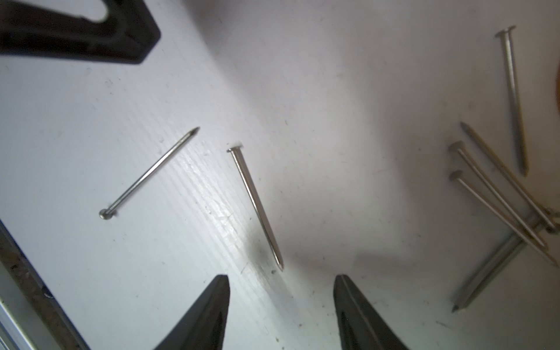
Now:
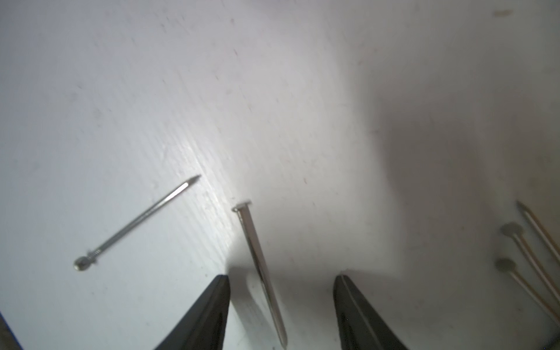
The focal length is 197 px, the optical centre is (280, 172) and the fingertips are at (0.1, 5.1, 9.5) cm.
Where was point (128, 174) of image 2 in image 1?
[139, 133]
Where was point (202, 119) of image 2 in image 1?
[197, 79]
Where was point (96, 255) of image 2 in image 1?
[116, 206]
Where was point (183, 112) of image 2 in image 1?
[181, 74]
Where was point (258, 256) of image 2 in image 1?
[251, 188]
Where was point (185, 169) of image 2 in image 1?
[186, 123]
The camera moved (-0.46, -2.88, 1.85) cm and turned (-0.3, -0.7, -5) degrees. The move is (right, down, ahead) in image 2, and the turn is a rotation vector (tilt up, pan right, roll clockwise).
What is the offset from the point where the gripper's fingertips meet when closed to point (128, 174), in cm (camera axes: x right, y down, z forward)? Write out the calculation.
In image 1: (139, 133)
Lens distortion: small
Without the rotation = (139, 133) rotated by (0.3, 0.7, 5) degrees = (146, 120)
Shift in y = 120 - 174 = -54 px
Pixels from centre = 120 - 172 = -52 px
Depth = (focal length × move down - pixels from centre × move ahead) / shift = (197 × (-2.88) - (-52) × 1.85) / (-54) = (-567.36 - (-96.2)) / (-54) = -471.16 / (-54) = 8.7 cm
Right of the camera = (x - centre x) × depth / focal length = (128 - 280) × 8.7 / 197 = -6.7 cm
Down from the camera = (y - centre y) × depth / focal length = (174 - 172) × 8.7 / 197 = 0.1 cm
Offset = (right, down, depth) - fingertips = (-6.7, 0.1, 8.7) - (0.1, 5.1, 9.5) = (-6.8, -5.0, -0.8) cm
Would the fingertips close on that exact spot? no
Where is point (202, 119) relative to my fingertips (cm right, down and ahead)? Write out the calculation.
In image 1: (197, 79)
Lens distortion: small, but non-square pixels can throw off triangulation
Depth by eye ≈ 8.6 cm
Right of the camera = (x - centre x) × depth / focal length = (202 - 280) × 8.6 / 197 = -3.4 cm
Down from the camera = (y - centre y) × depth / focal length = (119 - 172) × 8.6 / 197 = -2.3 cm
Offset = (right, down, depth) - fingertips = (-3.4, -2.3, 8.6) - (0.1, 5.1, 9.5) = (-3.5, -7.4, -0.9) cm
Would the fingertips close on that exact spot? no
